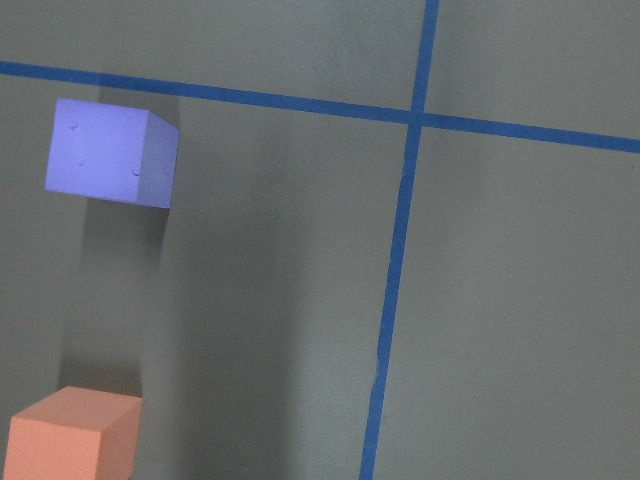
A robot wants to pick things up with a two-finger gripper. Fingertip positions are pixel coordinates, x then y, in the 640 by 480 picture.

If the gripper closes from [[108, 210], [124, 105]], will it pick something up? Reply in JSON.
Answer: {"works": true}

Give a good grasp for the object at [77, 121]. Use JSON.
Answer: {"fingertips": [[111, 213], [124, 102]]}

